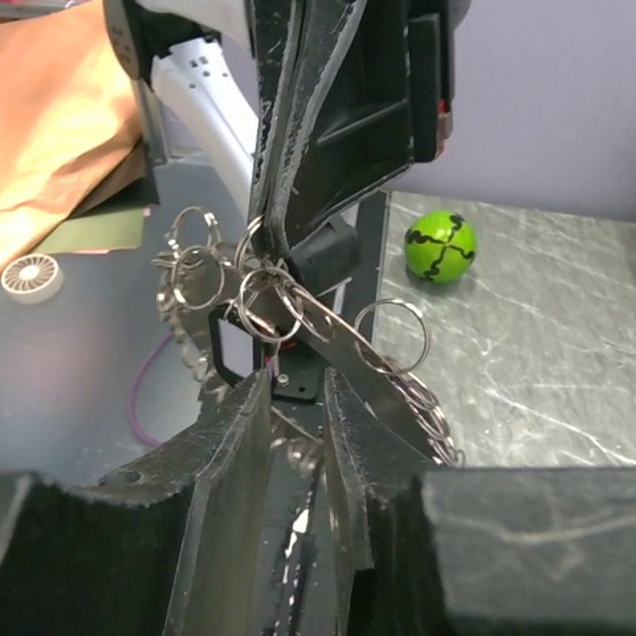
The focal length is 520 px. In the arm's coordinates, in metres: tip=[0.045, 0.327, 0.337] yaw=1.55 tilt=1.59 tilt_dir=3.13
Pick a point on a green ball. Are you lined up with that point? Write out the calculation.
Green ball: at (440, 244)
Going straight down, the gripper lands at: (294, 617)
Gap right in the image ≈ 0.146 m
Gap up in the image ≈ 0.345 m
Image right, in the arm's axes = (cos(yaw), sin(yaw)) = (cos(1.55), sin(1.55)) = (0.021, 1.000)
Image up, in the arm's axes = (-sin(yaw), cos(yaw)) = (-1.000, 0.021)
Move = gap right × image right + gap up × image up = 0.146 × (0.021, 1.000) + 0.345 × (-1.000, 0.021) = (-0.342, 0.153) m
Target = tip + move = (0.045, 0.327) + (-0.342, 0.153) = (-0.297, 0.480) m
Length of the move = √((-0.342)² + 0.153²) = 0.375 m
Lined up (within 0.02 m)? 0.375 ≥ 0.02, so no
